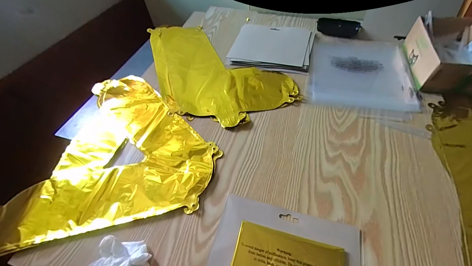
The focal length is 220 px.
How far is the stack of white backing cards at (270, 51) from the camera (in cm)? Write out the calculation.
Edge pixels: (232, 45), (311, 53)
Actual size ≈ 21.1 cm
Apparent size = √((311 - 232)² + (53 - 45)²) = 79 px
Distance from the camera = focal length · actual size / apparent size = 220 · 21.1 / 79 = 58.8 cm
